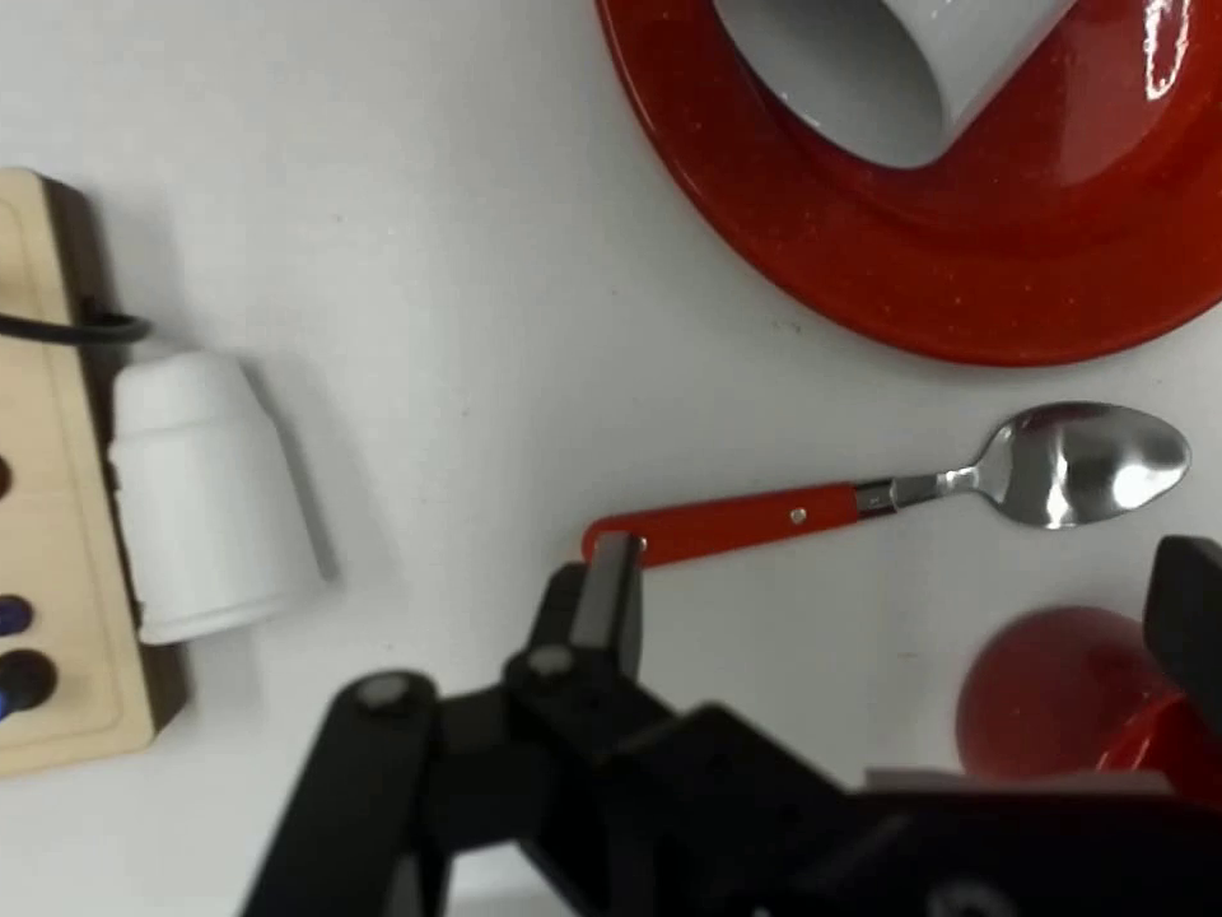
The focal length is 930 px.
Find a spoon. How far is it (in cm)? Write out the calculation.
Location: (1085, 460)
Endpoints: (584, 533), (1189, 447)
Apparent size = √((1189 - 584)² + (533 - 447)²) = 611 px
True size ≈ 20.6 cm
Depth = focal length · true size / apparent size = 930 · 20.6 / 611 = 31.4 cm
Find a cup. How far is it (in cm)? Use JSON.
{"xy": [943, 42], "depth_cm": 20.6}
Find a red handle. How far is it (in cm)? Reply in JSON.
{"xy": [694, 530], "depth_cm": 28.2}
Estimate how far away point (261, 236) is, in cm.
26.0
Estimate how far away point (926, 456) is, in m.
0.301
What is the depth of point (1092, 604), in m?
0.319
